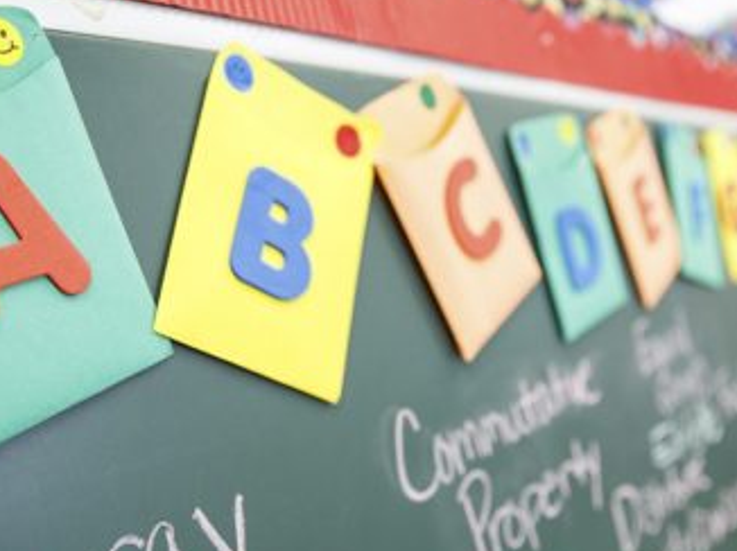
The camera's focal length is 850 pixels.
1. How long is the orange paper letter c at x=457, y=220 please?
roughly 47mm
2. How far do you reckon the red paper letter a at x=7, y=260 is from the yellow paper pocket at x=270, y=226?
roughly 102mm
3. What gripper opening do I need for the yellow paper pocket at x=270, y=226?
roughly 73mm
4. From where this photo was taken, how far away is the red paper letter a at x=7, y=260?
roughly 263mm
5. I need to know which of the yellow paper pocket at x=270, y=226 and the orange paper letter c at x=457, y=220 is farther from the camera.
the orange paper letter c
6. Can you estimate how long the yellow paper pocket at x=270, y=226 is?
roughly 123mm
